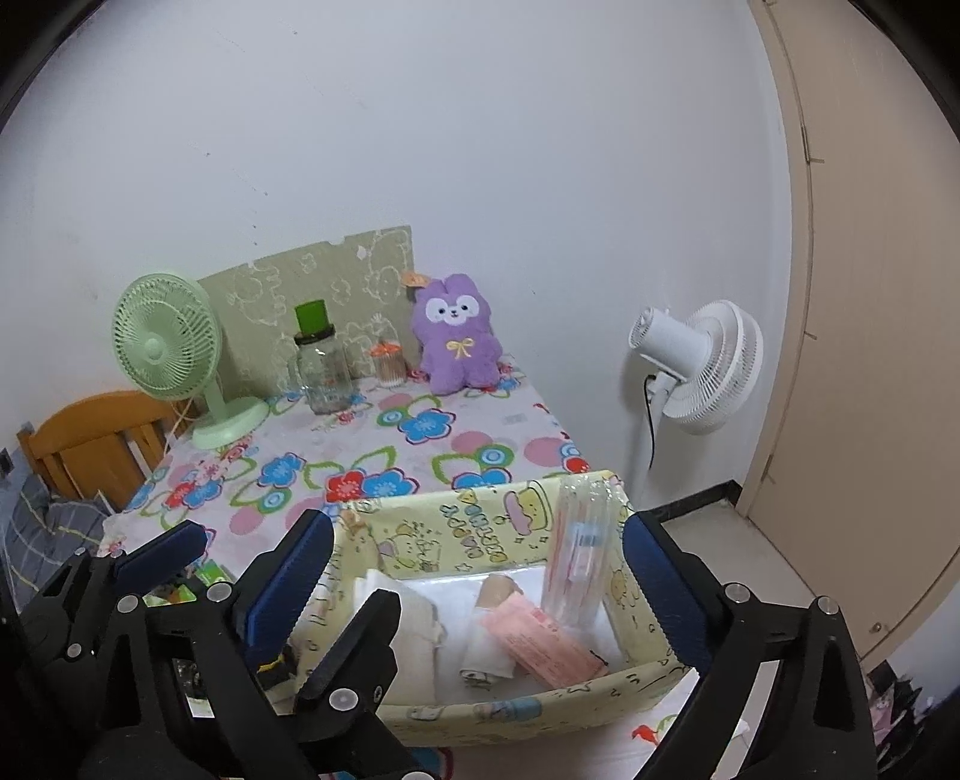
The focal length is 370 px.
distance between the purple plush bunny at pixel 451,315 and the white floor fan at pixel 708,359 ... 49.1 centimetres
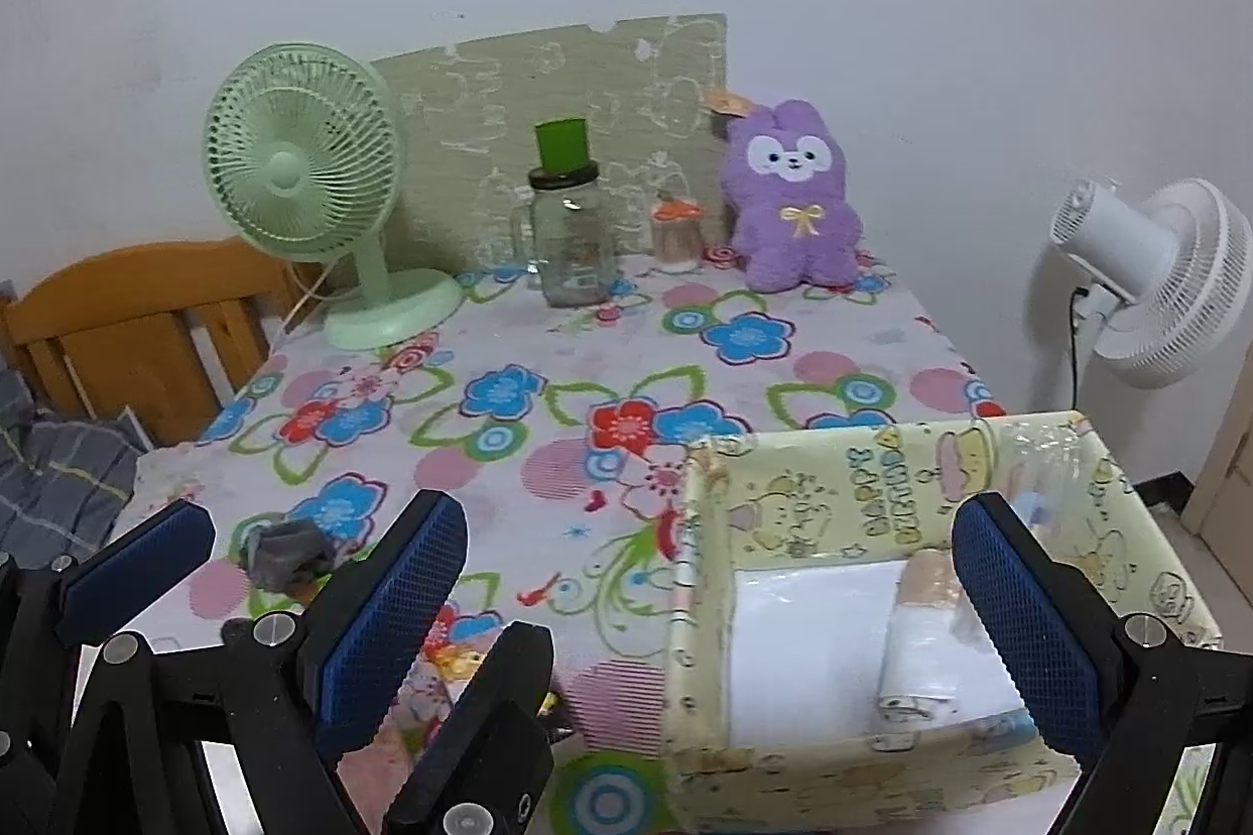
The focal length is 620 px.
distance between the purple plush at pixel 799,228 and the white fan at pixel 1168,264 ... 47.4 centimetres
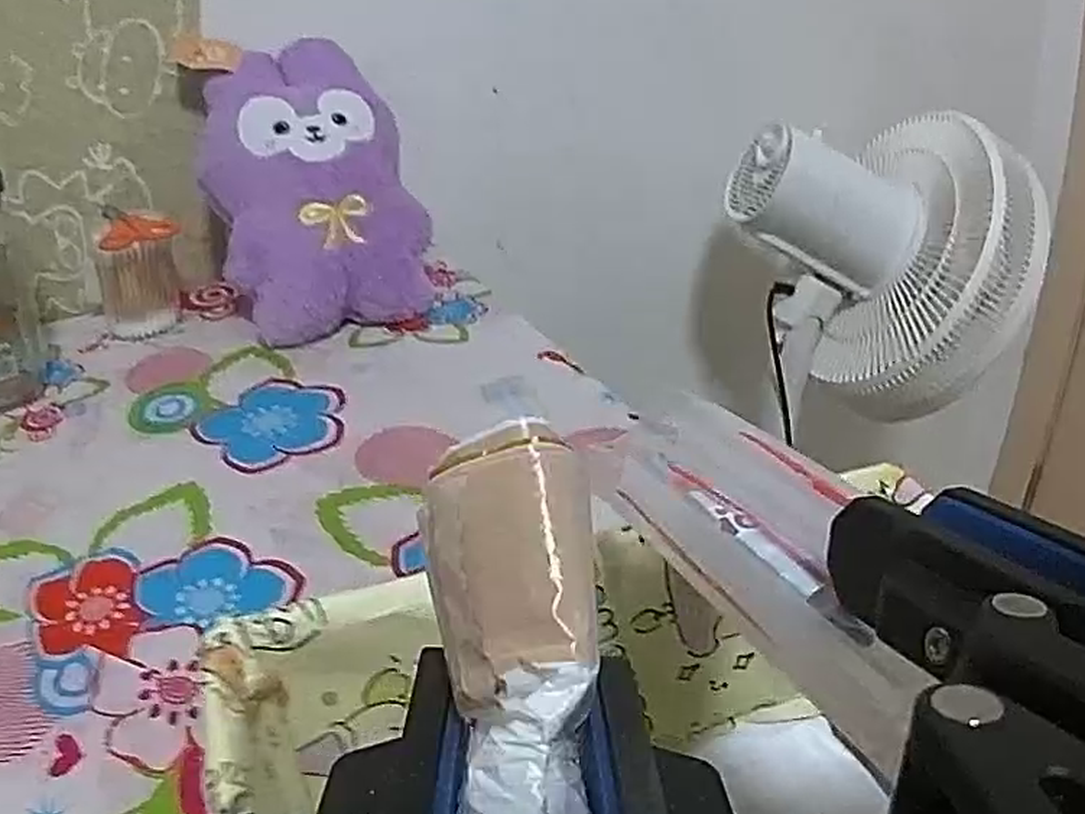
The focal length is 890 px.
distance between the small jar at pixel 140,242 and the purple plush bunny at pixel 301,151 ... 11.6 centimetres
